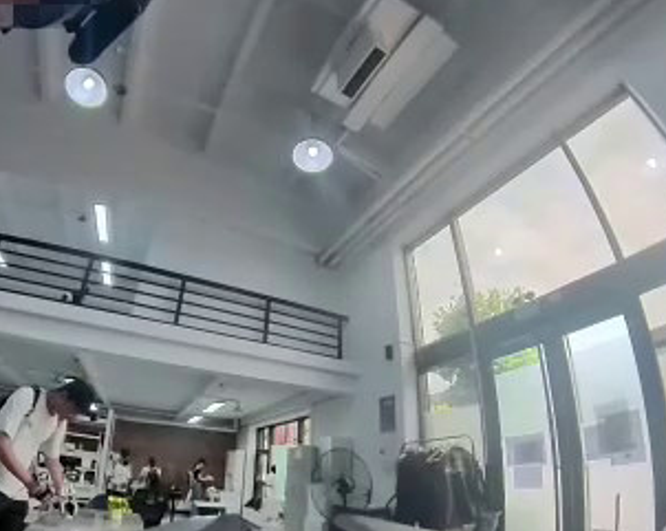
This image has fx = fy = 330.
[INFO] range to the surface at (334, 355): 5.17 metres
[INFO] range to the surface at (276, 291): 5.25 metres
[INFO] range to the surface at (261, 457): 6.61 metres
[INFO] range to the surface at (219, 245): 5.19 metres
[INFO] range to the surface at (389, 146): 5.25 metres
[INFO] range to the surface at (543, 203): 3.54 metres
